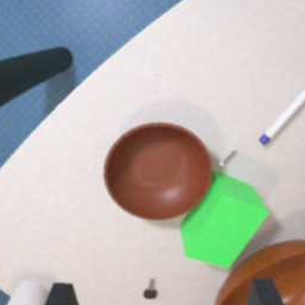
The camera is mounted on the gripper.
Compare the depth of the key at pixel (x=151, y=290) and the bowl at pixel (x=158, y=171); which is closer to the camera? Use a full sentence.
For the key at pixel (x=151, y=290) versus the bowl at pixel (x=158, y=171), closer to the camera is the bowl.
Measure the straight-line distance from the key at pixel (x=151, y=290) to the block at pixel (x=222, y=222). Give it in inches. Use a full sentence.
The block at pixel (x=222, y=222) lies at a distance from the key at pixel (x=151, y=290) of about 6.5 in.
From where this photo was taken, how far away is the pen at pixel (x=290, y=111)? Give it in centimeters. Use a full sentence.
The range from the camera to the pen at pixel (x=290, y=111) is 27.0 cm.
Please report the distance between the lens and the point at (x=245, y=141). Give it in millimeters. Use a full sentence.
From the viewpoint of this photo, the point at (x=245, y=141) is 291 mm away.
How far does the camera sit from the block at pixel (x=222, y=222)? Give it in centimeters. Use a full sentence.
The estimated depth of the block at pixel (x=222, y=222) from the camera is 26.5 cm.
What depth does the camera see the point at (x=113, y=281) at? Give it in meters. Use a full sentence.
Measured from the camera, the point at (x=113, y=281) is 0.359 m away.
